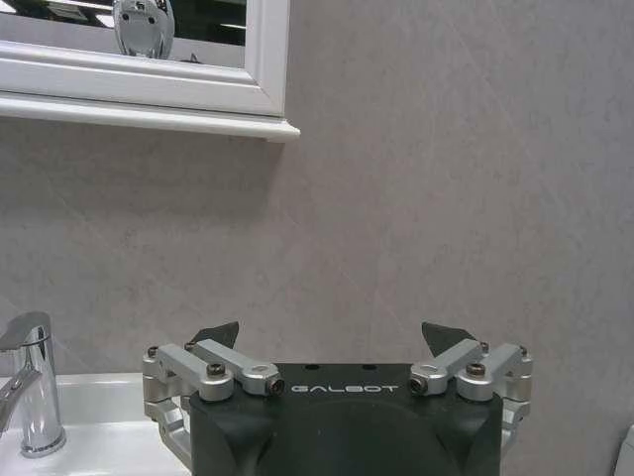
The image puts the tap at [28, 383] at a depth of 0.472 m.
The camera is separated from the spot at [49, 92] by 0.407 m.
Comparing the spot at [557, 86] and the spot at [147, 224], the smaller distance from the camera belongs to the spot at [147, 224].
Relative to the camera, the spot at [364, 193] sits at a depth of 0.616 m.
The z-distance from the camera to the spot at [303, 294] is 0.633 m.
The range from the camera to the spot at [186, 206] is 0.562 m.
